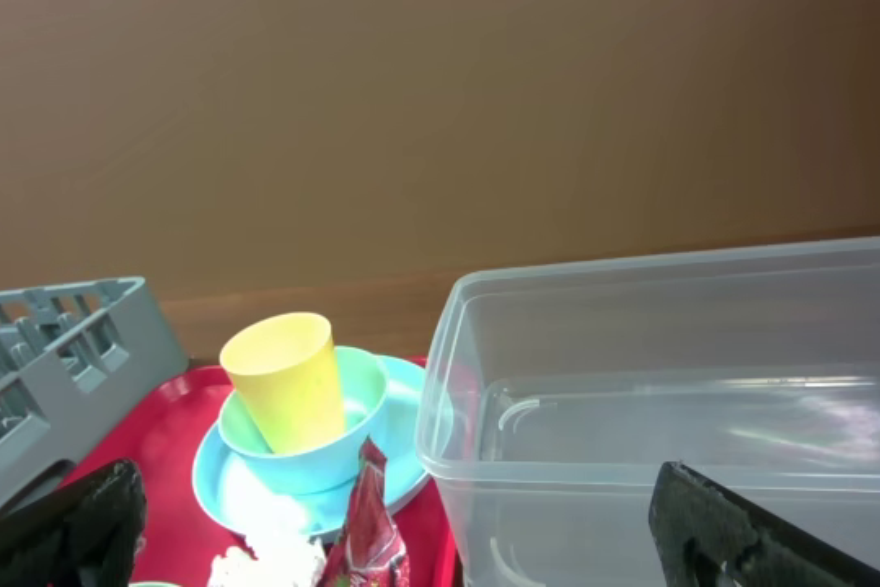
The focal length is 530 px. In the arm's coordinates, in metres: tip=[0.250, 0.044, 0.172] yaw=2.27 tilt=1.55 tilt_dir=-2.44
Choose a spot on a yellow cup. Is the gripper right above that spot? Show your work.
Yellow cup: pixel (292, 341)
Spot straight below the gripper: below the picture
Gap right in the picture ≈ -0.094 m
Gap up in the picture ≈ 0.240 m
Picture right, in the arm's axes = (cos(yaw), sin(yaw)) = (cos(2.27), sin(2.27)) = (-0.644, 0.765)
Picture up, in the arm's axes = (-sin(yaw), cos(yaw)) = (-0.765, -0.644)
Move = gap right × picture right + gap up × picture up = -0.094 × (-0.644, 0.765) + 0.240 × (-0.765, -0.644) = (-0.123, -0.226) m
New position = tip + move = (0.250, 0.044) + (-0.123, -0.226) = (0.127, -0.182) m
Distance to move = √((-0.123)² + (-0.226)²) = 0.257 m
Lined up (within 0.02 m)? 0.257 ≥ 0.02, so no
